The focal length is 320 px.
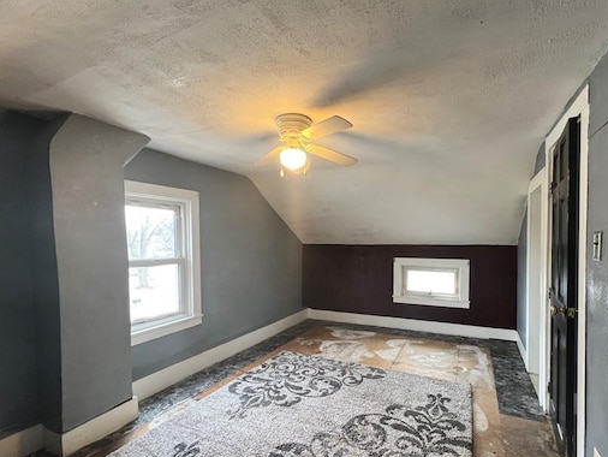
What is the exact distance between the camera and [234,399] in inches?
104

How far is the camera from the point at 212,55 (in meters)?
1.47

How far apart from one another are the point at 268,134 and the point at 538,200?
8.42 feet

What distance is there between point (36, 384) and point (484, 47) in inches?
128

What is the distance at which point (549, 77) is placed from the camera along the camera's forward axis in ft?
5.03

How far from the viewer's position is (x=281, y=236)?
15.8ft

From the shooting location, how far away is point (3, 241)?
2142mm

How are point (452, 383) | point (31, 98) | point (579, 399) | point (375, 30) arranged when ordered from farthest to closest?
point (452, 383) > point (31, 98) > point (579, 399) > point (375, 30)

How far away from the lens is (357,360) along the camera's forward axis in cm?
349

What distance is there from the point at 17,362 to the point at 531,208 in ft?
14.0

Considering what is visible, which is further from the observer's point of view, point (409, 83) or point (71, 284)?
point (71, 284)

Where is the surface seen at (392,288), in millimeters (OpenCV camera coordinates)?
(1379, 926, 4776)

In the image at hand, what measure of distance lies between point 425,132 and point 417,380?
88.1 inches

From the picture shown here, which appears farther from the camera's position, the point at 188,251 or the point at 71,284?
the point at 188,251

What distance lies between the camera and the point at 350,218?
174 inches

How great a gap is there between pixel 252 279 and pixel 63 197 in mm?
2349

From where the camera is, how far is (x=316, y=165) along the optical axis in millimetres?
3373

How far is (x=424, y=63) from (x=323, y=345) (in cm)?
343

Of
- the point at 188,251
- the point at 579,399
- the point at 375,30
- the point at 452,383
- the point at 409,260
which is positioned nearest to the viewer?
the point at 375,30

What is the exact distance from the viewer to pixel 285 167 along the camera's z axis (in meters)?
2.08

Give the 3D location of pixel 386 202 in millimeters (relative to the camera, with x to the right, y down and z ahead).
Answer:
(1029, -308, 3885)

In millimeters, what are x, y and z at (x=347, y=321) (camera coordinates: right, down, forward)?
(738, 1536, 5091)
